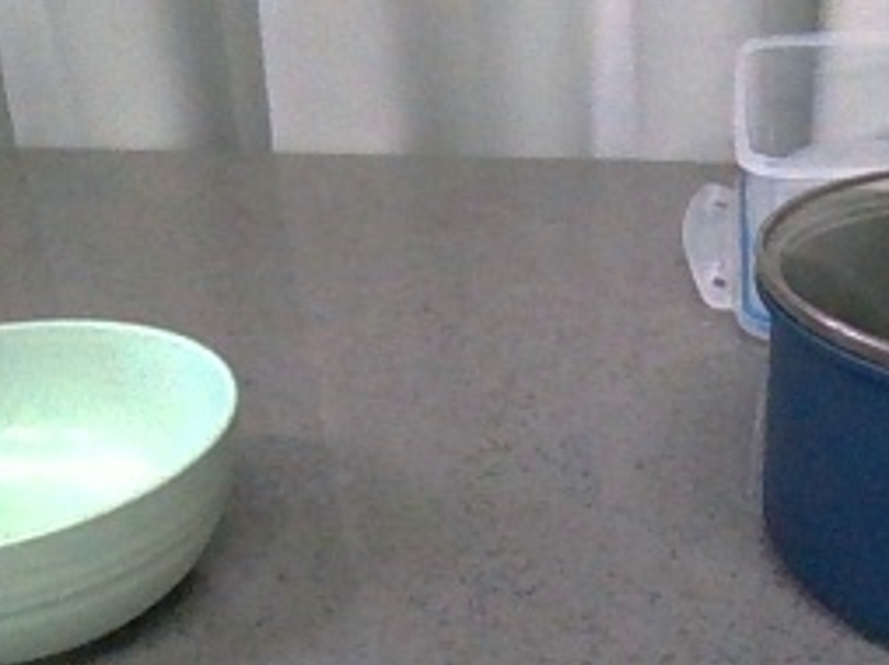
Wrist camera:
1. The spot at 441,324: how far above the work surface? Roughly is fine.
0 centimeters.
